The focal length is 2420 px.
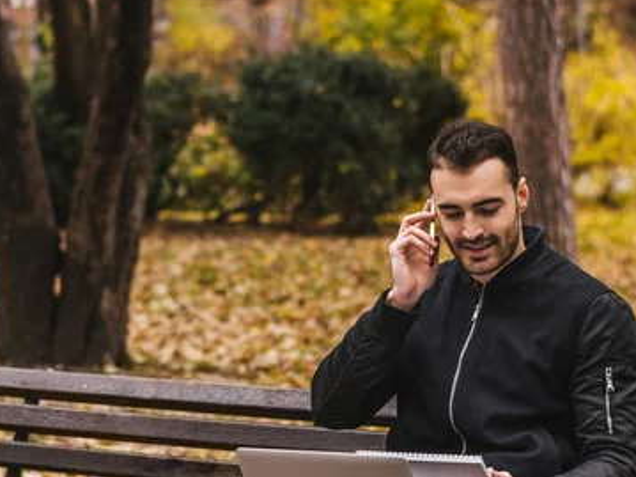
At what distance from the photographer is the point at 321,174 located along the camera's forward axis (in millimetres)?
29546

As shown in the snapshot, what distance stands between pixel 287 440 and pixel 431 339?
95cm

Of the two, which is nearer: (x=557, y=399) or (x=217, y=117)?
(x=557, y=399)

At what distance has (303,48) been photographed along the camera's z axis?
1229 inches

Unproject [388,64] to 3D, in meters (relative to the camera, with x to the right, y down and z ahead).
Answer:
(0.90, -2.21, 30.76)

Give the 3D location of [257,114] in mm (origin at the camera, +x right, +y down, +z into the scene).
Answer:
(-729, -1501, 29259)

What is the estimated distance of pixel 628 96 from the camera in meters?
32.8

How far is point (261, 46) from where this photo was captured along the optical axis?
72333 mm

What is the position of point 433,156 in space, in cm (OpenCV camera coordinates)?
(28, -20, 596)

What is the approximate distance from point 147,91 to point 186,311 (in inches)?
381

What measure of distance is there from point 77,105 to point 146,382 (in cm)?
2036

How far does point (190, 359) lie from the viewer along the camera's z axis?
16.8m

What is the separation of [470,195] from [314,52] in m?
25.0

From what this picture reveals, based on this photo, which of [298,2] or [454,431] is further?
[298,2]

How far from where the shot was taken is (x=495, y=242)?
5865 mm

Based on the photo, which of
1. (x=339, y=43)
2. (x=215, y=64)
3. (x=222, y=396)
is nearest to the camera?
(x=222, y=396)

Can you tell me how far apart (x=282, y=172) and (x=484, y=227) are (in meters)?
23.7

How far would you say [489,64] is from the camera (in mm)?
37797

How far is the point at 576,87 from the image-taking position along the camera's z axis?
34.8 m

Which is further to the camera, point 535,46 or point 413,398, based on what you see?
point 535,46

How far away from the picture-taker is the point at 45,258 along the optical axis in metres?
15.1

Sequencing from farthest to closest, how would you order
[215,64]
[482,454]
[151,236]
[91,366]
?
1. [215,64]
2. [151,236]
3. [91,366]
4. [482,454]

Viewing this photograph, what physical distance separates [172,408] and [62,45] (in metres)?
19.2
